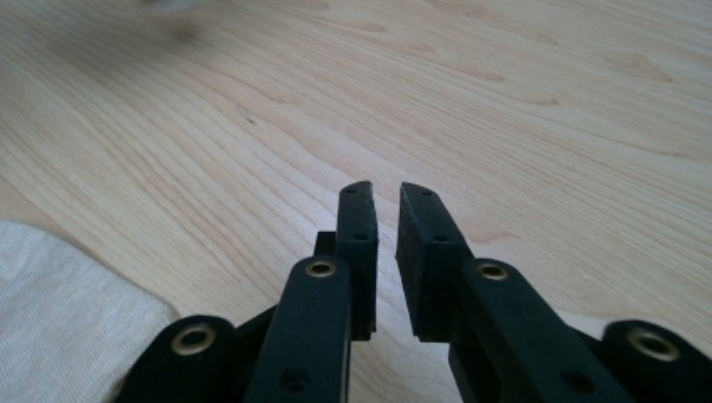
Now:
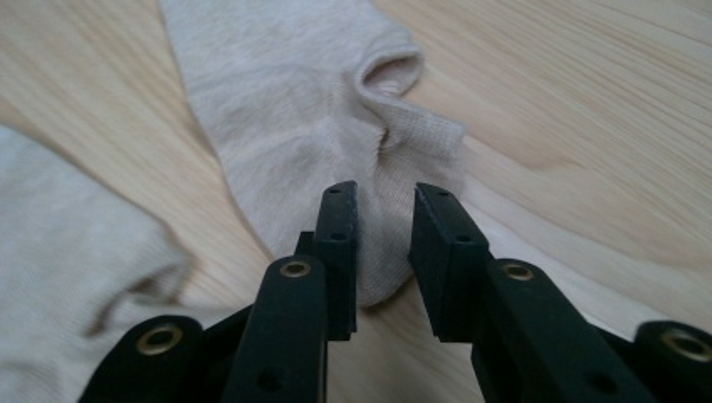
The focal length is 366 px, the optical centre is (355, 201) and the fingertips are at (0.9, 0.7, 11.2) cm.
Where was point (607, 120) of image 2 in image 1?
[535, 199]
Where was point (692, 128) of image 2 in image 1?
[603, 203]
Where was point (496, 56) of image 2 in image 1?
[443, 154]
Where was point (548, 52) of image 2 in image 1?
[484, 149]
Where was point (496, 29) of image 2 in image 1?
[442, 133]
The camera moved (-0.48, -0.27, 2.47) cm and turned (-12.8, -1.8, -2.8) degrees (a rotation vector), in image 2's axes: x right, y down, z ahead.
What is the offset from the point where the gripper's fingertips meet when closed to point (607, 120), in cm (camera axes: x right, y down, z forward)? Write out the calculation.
In image 1: (535, 199)
Lens distortion: small
Corrected for the turn = (535, 199) rotated by (12.8, 1.8, 2.8) degrees = (556, 125)
Parallax in x = 556 - 607 = -51 px
Pixels from centre = 556 - 355 = 201 px
Depth = (focal length * move right - pixels from centre * move ahead) / parallax = (366 * (-0.48) - 201 * 2.47) / (-51) = (-175.68 - 496.47) / (-51) = -672.15 / (-51) = 13.2 cm
Right of the camera = (x - centre x) * depth / focal length = (607 - 355) * 13.2 / 366 = 9.1 cm
Down from the camera = (y - centre y) * depth / focal length = (120 - 201) * 13.2 / 366 = -2.9 cm
Offset = (right, down, depth) - fingertips = (9.1, -2.9, 13.2) - (0.9, 0.7, 11.2) = (8.2, -3.6, 2.0) cm
Between the fingers? no
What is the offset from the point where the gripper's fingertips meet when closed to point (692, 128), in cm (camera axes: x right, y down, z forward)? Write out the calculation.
In image 1: (603, 203)
Lens distortion: small
Corrected for the turn = (603, 203) rotated by (12.8, 1.8, 2.8) degrees = (627, 132)
Parallax in x = 627 - 692 = -65 px
Pixels from centre = 627 - 355 = 272 px
Depth = (focal length * move right - pixels from centre * move ahead) / parallax = (366 * (-0.48) - 272 * 2.47) / (-65) = (-175.68 - 671.84) / (-65) = -847.52 / (-65) = 13.0 cm
Right of the camera = (x - centre x) * depth / focal length = (692 - 355) * 13.0 / 366 = 12.0 cm
Down from the camera = (y - centre y) * depth / focal length = (128 - 201) * 13.0 / 366 = -2.6 cm
Offset = (right, down, depth) - fingertips = (12.0, -2.6, 13.0) - (0.9, 0.7, 11.2) = (11.1, -3.3, 1.8) cm
Between the fingers? no
